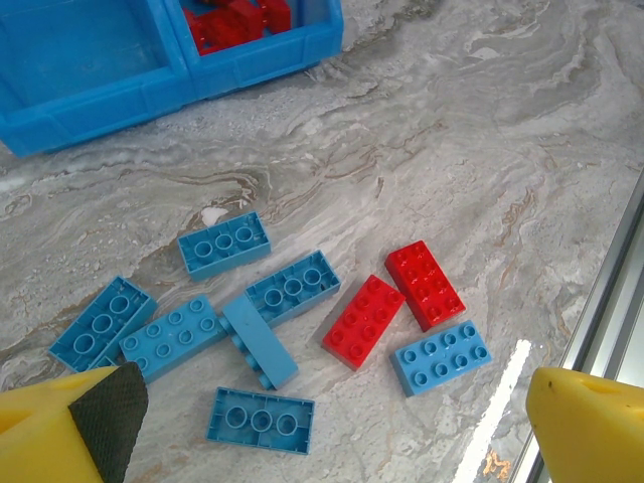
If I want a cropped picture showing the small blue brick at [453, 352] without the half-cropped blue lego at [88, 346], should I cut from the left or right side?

left

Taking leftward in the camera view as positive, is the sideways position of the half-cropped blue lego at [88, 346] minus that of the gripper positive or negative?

positive

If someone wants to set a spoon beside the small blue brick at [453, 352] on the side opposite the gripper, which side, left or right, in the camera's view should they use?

right

